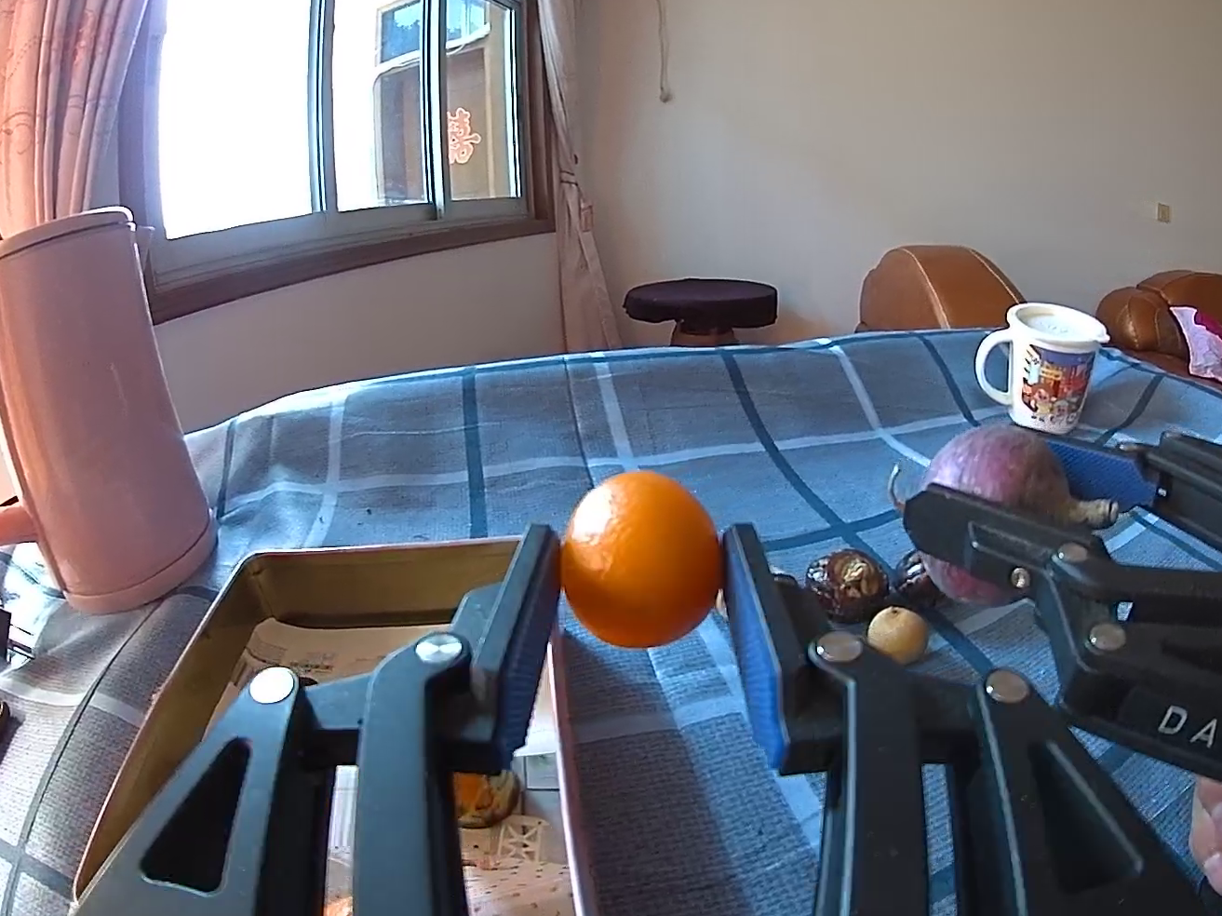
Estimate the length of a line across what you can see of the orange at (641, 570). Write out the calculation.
Physical size: about 3.7 cm
Endpoints: (641, 471), (641, 647)
Size in pixels = 647 - 471 = 176 px
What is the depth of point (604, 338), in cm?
250.7
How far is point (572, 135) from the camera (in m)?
2.252
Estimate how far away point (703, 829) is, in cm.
14.3
